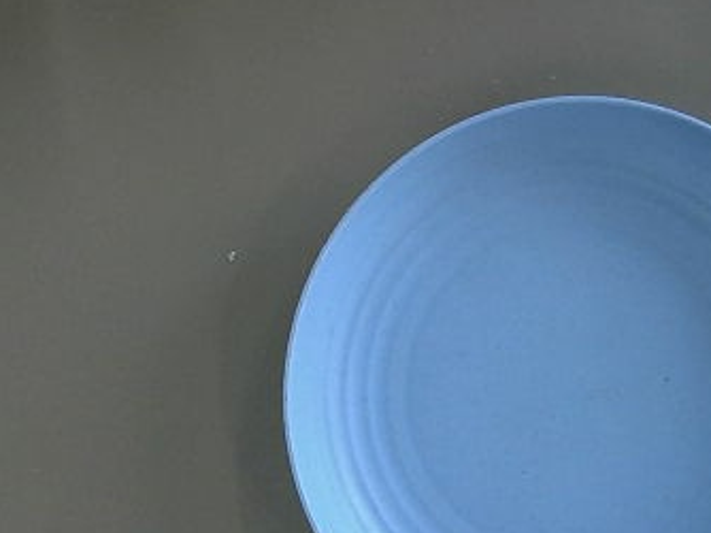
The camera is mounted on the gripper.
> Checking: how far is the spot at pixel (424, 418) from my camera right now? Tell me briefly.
38.7 cm, roughly.
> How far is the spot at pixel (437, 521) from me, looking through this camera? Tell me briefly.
It's roughly 38.2 cm from the lens.
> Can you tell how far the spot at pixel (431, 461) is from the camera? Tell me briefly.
Looks like 38.5 cm.
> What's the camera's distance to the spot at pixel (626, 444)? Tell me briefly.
I'd estimate 38.4 cm.
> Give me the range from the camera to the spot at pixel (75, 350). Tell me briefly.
Maybe 39.7 cm.
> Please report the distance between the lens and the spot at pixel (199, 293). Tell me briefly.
Estimated at 39.8 cm.
